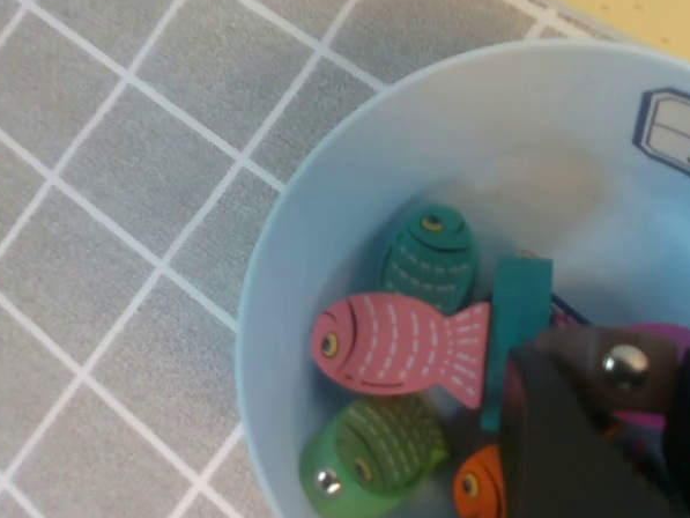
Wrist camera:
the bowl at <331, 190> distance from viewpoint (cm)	15.5
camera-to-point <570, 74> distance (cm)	14.4
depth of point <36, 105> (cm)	22.5
